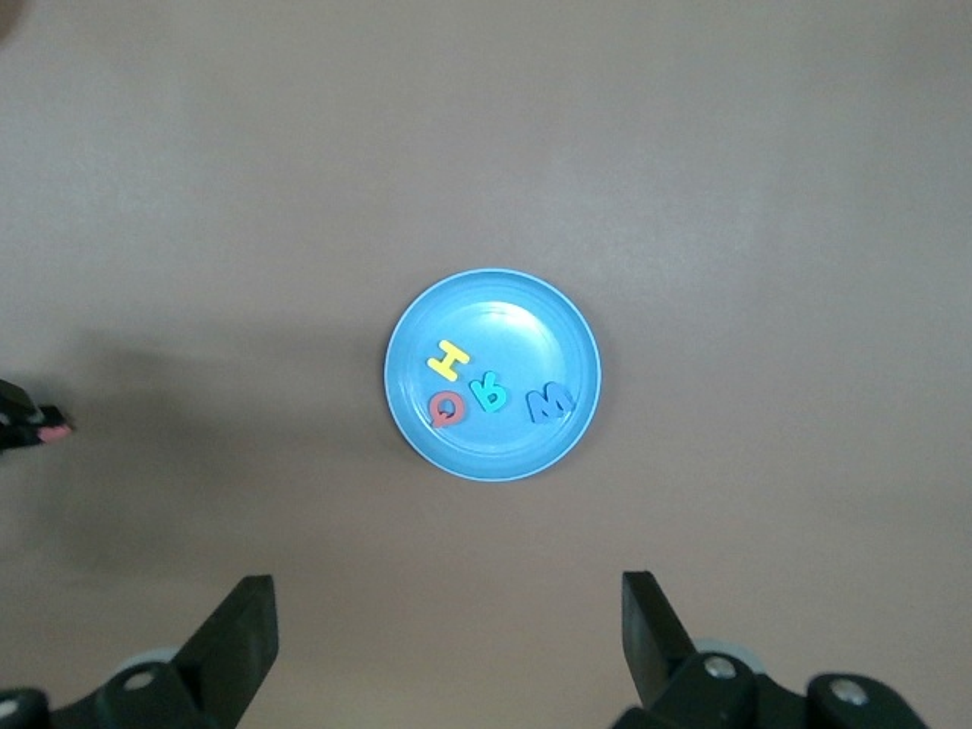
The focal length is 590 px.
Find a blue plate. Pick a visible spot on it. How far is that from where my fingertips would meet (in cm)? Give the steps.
Where the fingertips would meet: at (450, 580), depth: about 16.4 cm
Blue plate: at (503, 450), depth: about 56.2 cm
Forward = object depth - fingertip depth = 56.2 - 16.4 = 39.8 cm
Right of the fingertips: about 2.4 cm
Down from the fingertips: about 2.0 cm
Straight-line distance = sqrt(forward^2 + right^2 + down^2) = sqrt(39.8^2 + 2.4^2 + 2.0^2) = 39.9 cm
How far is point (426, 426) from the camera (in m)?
0.56
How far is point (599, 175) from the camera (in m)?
0.54
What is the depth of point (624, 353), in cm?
55.8
